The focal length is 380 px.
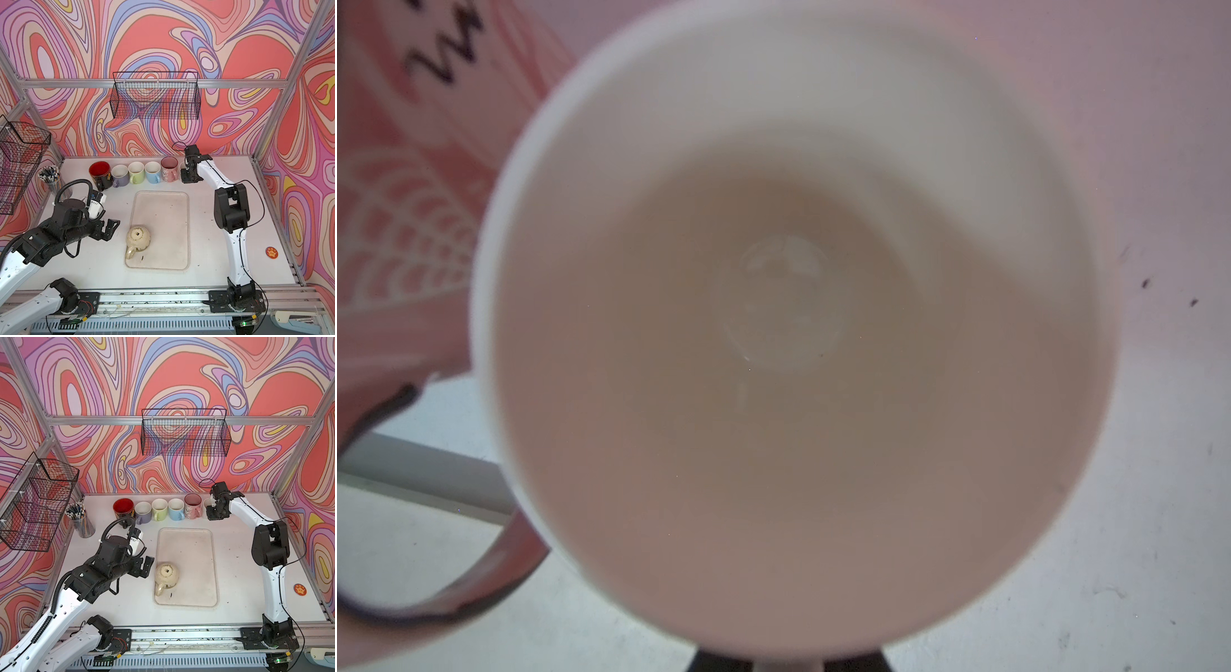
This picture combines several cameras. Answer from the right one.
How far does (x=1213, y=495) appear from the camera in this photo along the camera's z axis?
144mm

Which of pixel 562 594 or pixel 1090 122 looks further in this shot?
pixel 562 594

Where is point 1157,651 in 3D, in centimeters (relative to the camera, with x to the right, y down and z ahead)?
(14.6, 11.5, 14.8)

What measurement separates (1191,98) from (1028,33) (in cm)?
6.1

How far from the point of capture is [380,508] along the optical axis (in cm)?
16.2

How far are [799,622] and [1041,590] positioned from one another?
0.466 ft

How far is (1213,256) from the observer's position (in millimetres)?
139

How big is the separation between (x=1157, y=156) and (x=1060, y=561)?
0.483 feet

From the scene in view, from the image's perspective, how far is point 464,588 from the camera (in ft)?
0.24

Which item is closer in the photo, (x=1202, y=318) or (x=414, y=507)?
(x=1202, y=318)

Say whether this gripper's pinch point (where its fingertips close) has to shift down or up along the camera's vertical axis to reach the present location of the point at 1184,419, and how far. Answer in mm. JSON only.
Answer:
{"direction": "up", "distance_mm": 21}

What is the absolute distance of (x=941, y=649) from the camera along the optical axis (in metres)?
0.15

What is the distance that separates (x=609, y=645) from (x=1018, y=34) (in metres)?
0.28

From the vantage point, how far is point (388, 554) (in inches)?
6.43

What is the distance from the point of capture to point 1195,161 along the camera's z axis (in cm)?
13.8

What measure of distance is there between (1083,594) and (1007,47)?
198 mm

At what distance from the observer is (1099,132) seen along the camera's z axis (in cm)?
13.9

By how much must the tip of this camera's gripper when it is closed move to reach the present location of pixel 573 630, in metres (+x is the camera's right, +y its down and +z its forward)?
(-0.089, 0.068, 0.066)

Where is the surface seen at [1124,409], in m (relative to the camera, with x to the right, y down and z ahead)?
(0.129, 0.026, 0.144)

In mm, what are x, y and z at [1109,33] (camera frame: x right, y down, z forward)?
(118, -102, 137)

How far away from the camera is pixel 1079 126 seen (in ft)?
0.46

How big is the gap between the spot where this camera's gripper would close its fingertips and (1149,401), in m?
0.15

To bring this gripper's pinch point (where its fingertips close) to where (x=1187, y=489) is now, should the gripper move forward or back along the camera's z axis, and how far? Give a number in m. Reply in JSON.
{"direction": "forward", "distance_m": 0.050}

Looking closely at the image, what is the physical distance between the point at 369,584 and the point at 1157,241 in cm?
35.1

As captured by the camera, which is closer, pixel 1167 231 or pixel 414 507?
pixel 1167 231
